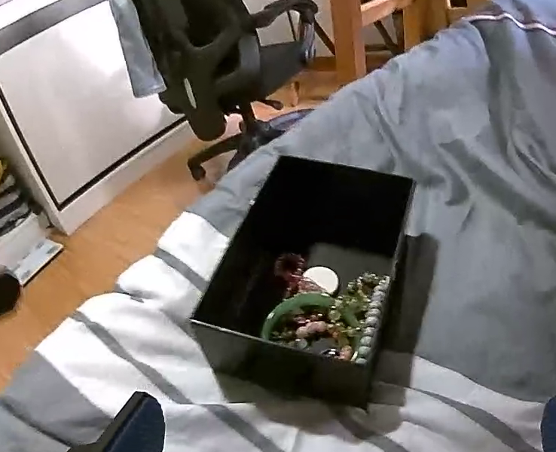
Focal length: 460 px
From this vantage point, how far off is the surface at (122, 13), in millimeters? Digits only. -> 1301
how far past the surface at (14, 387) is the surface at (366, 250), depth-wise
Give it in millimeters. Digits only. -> 100
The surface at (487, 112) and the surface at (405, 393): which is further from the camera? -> surface at (487, 112)
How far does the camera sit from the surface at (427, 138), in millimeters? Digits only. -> 459
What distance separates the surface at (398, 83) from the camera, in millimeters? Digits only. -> 510
